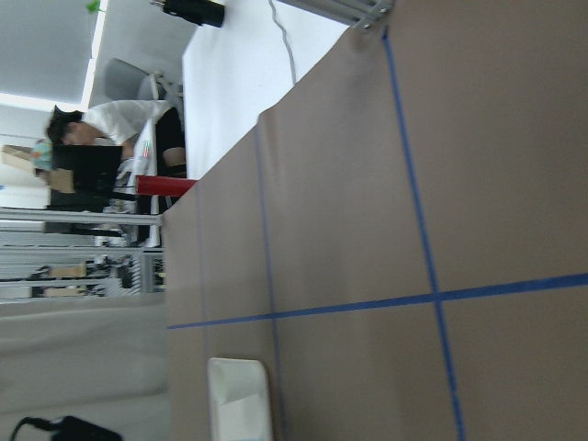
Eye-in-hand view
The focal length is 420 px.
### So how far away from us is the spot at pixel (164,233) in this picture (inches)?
Depth: 60.3in.

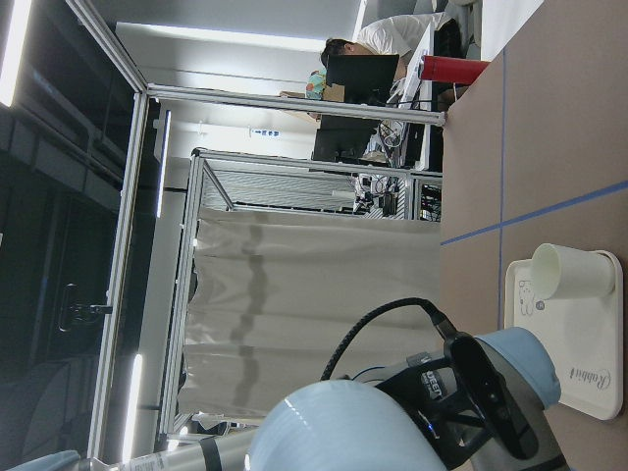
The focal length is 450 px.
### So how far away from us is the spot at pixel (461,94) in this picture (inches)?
Depth: 54.0in.

